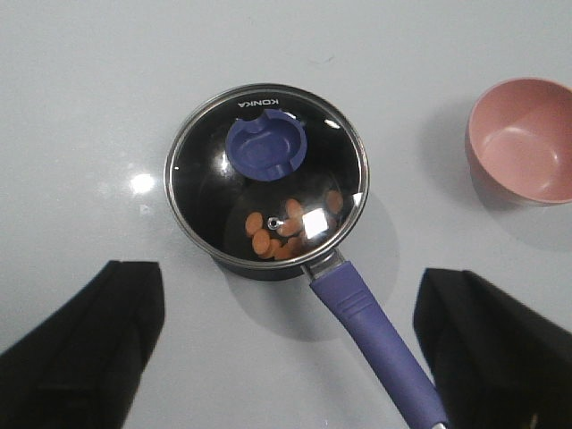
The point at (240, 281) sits 0.424 m from the camera.
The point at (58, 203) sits 0.449 m from the camera.
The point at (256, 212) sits 0.352 m from the camera.
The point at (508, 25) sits 0.533 m from the camera.
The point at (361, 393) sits 0.392 m from the camera.
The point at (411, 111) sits 0.491 m from the camera.
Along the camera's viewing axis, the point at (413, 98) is 0.497 m out.
